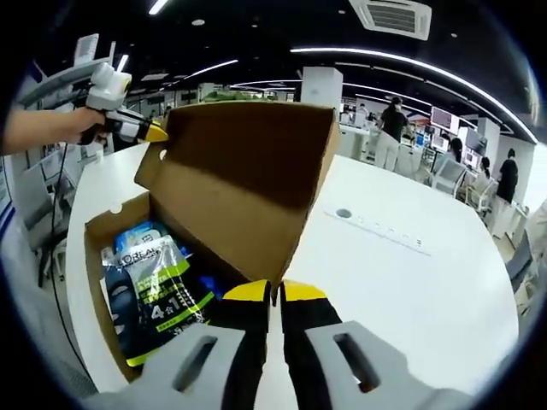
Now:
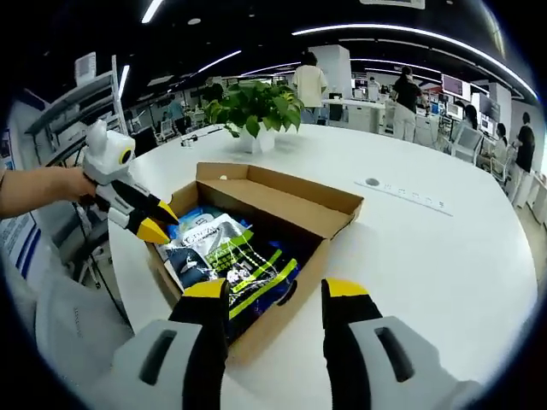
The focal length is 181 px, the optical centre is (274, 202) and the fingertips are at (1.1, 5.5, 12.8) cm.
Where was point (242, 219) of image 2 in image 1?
[183, 246]
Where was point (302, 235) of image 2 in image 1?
[235, 278]
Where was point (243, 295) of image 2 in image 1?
[164, 337]
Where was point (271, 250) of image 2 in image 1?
[203, 291]
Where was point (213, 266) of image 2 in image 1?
[141, 296]
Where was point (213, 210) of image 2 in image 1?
[160, 227]
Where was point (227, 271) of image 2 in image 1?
[154, 305]
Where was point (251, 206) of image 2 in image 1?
[191, 234]
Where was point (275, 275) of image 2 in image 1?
[202, 322]
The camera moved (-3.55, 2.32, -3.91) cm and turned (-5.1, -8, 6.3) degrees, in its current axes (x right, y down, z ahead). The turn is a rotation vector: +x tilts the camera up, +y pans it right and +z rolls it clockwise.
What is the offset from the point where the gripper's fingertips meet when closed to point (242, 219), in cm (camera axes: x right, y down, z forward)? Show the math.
In image 1: (183, 246)
Lens distortion: too large to triangulate
Depth by eye ≈ 27.5 cm
Right of the camera ≈ -5.0 cm
Down from the camera ≈ 2.8 cm
Offset = (right, down, depth) - fingertips = (-5.0, 2.8, 27.5) - (1.1, 5.5, 12.8) = (-6.1, -2.7, 14.7) cm
Between the fingers? no
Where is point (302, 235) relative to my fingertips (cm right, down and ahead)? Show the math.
In image 1: (235, 278)
Lens distortion: small
Corrected for the turn = (235, 278) rotated by (5.1, 8, -6.3) degrees = (269, 261)
Parallax in x = 269 - 302 = -33 px
Pixels from centre = 269 - 274 = -5 px
Depth = (focal length × move right - pixels from centre × move ahead) / parallax = (181 × (-3.55) - (-5) × (-3.91)) / (-33) = (-642.55 - 19.55) / (-33) = -662.1 / (-33) = 20.1 cm
Right of the camera ≈ 3.2 cm
Down from the camera ≈ 3.8 cm
Offset = (right, down, depth) - fingertips = (3.2, 3.8, 20.1) - (1.1, 5.5, 12.8) = (2.1, -1.7, 7.3) cm
Between the fingers? no
